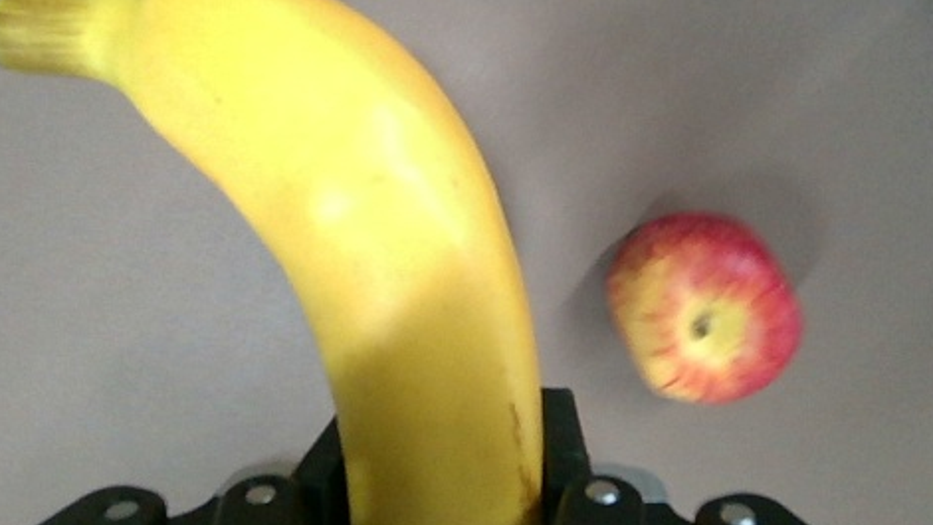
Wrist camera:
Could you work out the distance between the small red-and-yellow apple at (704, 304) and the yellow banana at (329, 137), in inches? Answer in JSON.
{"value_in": 8}
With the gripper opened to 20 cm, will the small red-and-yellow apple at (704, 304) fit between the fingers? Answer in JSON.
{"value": true}
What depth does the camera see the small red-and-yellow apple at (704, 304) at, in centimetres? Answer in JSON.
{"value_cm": 28}
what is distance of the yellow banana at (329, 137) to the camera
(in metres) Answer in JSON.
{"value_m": 0.11}
